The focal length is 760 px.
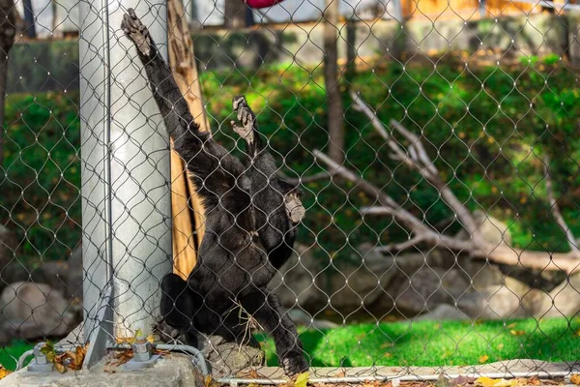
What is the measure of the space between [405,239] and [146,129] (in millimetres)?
7306

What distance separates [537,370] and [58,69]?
39.5 ft

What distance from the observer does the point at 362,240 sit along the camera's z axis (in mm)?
11188

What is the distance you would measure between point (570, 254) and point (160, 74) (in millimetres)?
5926

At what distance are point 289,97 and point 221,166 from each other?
30.1 feet

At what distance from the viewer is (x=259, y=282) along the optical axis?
5055 mm

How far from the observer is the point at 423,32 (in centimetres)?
1470

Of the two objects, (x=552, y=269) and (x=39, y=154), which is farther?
(x=39, y=154)

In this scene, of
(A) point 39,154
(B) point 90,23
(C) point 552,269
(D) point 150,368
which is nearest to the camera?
(D) point 150,368

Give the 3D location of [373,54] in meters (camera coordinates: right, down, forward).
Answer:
(1.62, -2.68, 14.68)

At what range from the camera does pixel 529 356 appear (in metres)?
5.70

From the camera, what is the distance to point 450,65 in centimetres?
1427

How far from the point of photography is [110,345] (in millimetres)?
4254

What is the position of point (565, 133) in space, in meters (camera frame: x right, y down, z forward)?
(4.61, -0.99, 12.69)

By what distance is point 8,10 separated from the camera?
6551 mm

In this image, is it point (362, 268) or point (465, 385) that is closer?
point (465, 385)

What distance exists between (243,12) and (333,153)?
151 inches

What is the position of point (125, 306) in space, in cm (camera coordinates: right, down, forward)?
(-98, 67, 452)

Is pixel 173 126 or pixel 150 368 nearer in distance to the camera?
pixel 150 368

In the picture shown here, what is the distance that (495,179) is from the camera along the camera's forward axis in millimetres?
12875

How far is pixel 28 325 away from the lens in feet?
29.6

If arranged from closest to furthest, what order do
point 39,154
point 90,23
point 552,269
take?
1. point 90,23
2. point 552,269
3. point 39,154

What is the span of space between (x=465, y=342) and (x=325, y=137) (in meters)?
6.96
